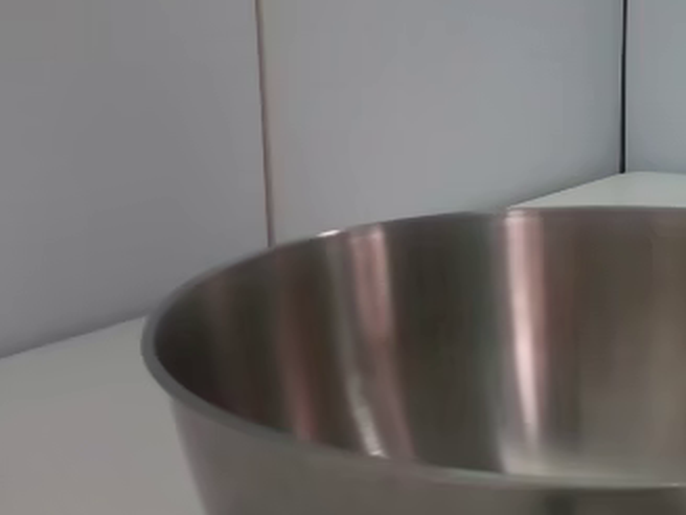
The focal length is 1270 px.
When the bowl at (x=632, y=463) and pixel (x=659, y=32) are compared by distance to the camera, the closer is the bowl at (x=632, y=463).
The z-distance from the camera to pixel (x=105, y=306) is 24.6 inches.
The range from the camera to pixel (x=254, y=444) is 8.9 inches.
The depth at pixel (x=565, y=202) is 34.6 inches.
